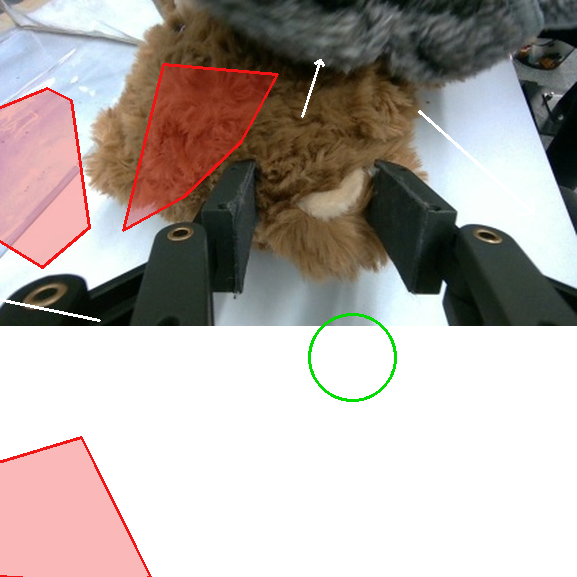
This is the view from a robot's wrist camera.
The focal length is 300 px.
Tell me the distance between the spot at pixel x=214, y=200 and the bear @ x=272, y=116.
3.8 centimetres

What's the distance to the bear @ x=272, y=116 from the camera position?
9.8 centimetres

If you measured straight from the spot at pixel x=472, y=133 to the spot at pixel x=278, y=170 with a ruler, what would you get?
17.9 centimetres

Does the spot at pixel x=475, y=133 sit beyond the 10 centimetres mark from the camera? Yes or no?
Yes

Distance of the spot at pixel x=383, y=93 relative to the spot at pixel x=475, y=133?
15.1 centimetres

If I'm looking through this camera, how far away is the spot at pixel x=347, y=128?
9.6 centimetres

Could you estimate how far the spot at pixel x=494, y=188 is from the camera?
18.1 centimetres

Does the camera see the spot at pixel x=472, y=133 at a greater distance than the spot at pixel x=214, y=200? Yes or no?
Yes

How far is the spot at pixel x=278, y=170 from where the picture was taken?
9.4 centimetres

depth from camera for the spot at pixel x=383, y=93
9.8 centimetres

